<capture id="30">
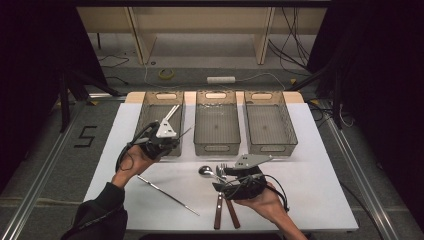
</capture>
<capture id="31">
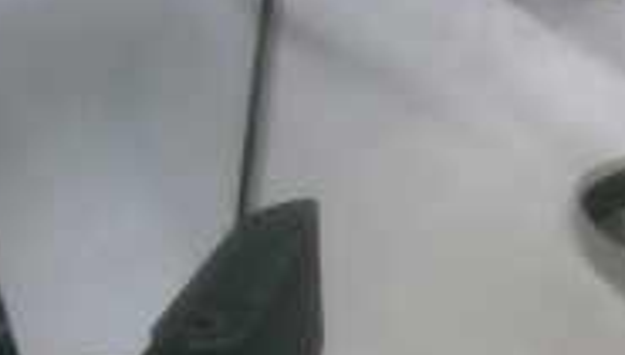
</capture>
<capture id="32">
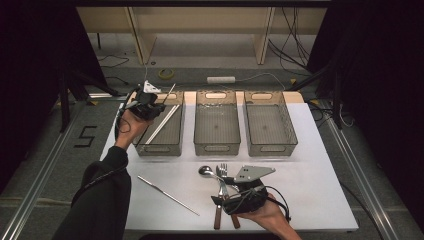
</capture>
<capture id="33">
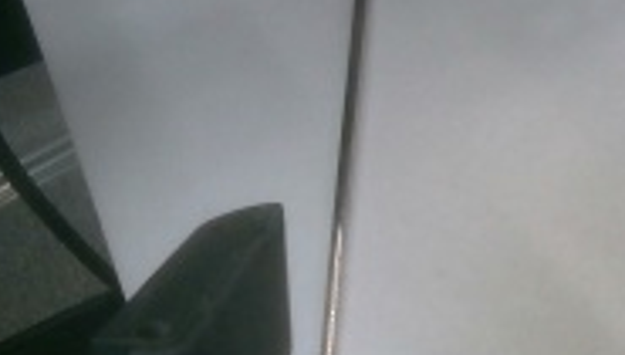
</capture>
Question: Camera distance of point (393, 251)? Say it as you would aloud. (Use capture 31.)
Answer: Twenty-three centimetres

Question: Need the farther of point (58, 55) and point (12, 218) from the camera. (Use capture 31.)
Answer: Point (58, 55)

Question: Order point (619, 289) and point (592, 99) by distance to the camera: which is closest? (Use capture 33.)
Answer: Point (619, 289)

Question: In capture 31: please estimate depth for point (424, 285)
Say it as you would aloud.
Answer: Twenty-two centimetres

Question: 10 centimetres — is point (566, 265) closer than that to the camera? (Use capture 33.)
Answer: No

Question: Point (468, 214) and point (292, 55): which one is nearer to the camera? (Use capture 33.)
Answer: Point (468, 214)

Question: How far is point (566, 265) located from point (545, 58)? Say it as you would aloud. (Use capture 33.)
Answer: Nine centimetres

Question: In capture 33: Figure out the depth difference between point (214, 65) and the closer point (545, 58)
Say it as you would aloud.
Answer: Five centimetres

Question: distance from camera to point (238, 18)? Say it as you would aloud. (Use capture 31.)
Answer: Thirty-three centimetres

